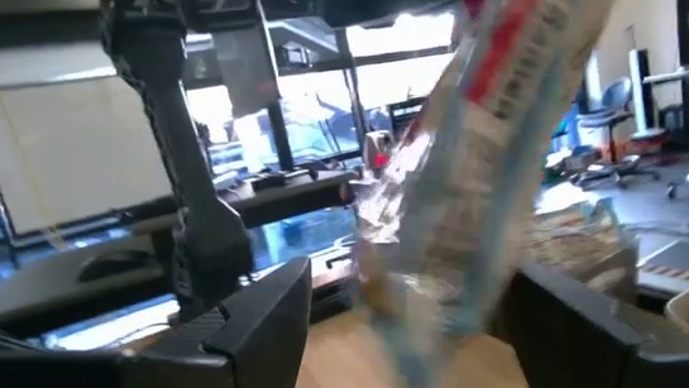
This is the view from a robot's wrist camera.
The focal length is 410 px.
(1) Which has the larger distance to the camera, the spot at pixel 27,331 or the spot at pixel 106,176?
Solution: spot at pixel 106,176
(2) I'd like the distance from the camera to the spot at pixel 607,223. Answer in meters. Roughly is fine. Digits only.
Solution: 0.4
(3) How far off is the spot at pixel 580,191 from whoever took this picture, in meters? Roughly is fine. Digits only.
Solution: 3.9
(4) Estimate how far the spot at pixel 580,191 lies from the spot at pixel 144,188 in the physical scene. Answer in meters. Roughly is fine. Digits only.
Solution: 3.8
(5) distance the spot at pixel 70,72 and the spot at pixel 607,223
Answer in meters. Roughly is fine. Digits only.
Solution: 3.1
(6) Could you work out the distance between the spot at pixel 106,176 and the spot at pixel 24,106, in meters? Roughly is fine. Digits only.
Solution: 0.6
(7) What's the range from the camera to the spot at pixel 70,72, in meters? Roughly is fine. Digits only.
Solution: 2.6
